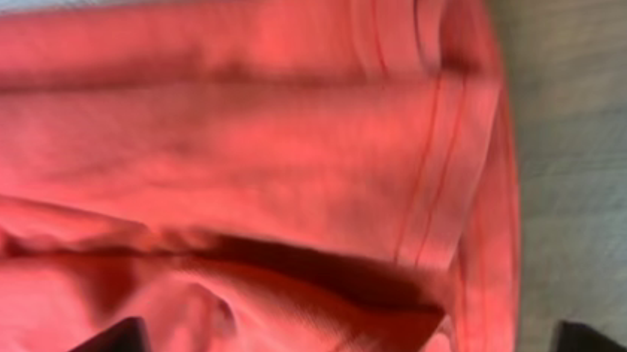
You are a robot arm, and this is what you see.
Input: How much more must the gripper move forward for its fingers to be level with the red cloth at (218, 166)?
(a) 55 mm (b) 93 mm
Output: (a) 55 mm
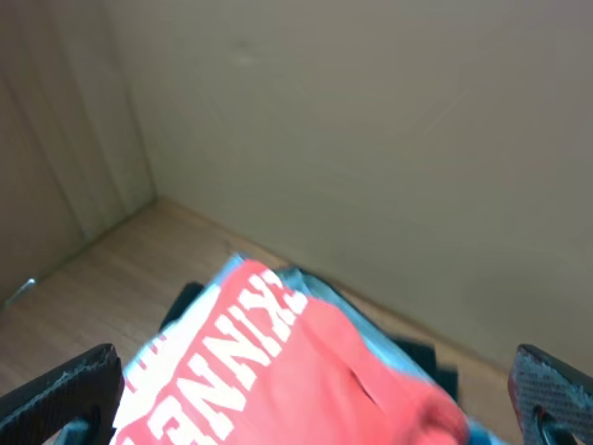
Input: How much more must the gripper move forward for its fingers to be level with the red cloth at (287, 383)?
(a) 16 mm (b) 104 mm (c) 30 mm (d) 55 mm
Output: (b) 104 mm
